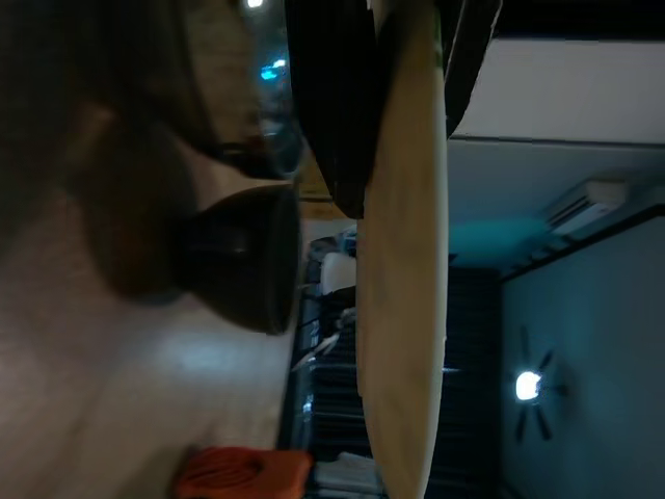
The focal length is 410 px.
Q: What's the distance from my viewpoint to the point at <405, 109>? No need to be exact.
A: Roughly 6 centimeters.
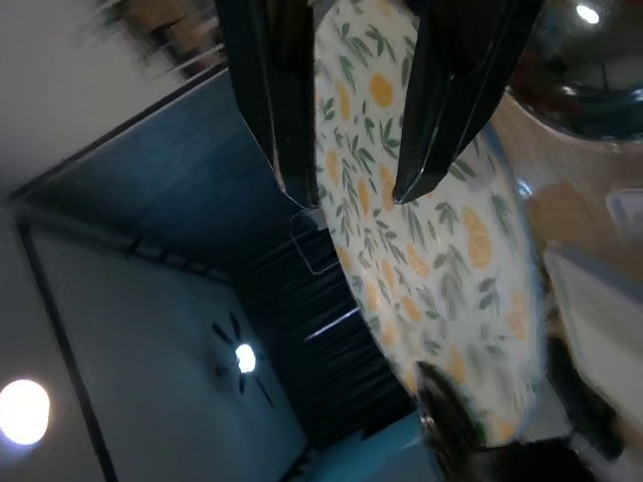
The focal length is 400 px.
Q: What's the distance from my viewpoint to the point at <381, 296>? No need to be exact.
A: Roughly 27 centimeters.
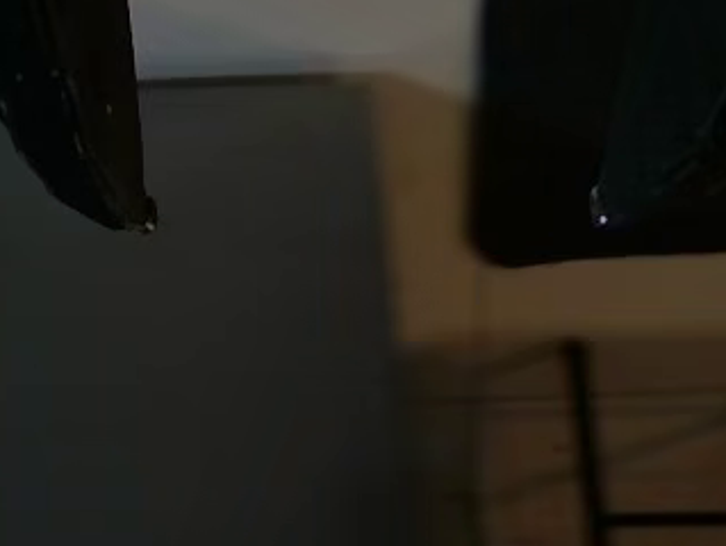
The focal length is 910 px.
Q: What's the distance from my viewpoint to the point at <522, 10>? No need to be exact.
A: Roughly 71 centimeters.
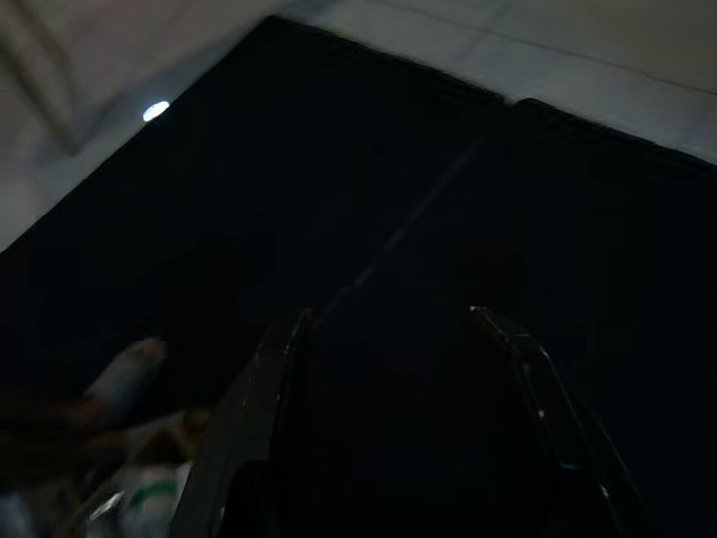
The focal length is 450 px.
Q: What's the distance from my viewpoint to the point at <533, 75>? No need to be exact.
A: Roughly 99 centimeters.
